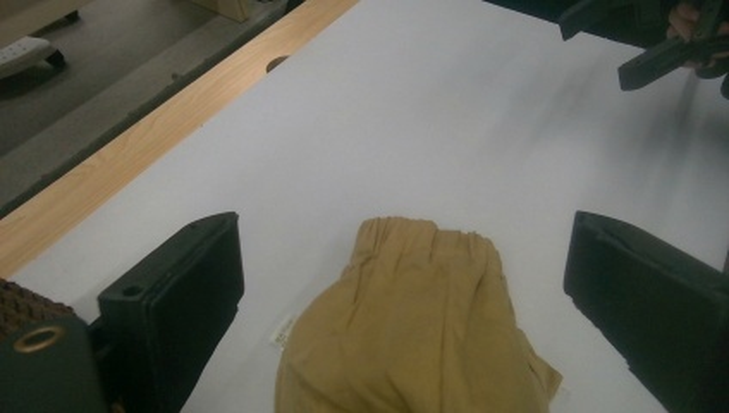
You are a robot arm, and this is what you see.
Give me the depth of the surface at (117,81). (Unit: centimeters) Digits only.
141.7

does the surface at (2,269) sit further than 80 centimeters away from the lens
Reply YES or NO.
NO

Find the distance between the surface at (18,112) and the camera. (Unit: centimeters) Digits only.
134.3

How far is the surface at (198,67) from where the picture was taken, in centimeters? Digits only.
143.9

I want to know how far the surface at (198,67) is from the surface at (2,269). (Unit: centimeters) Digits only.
127.6

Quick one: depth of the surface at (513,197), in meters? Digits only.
0.352

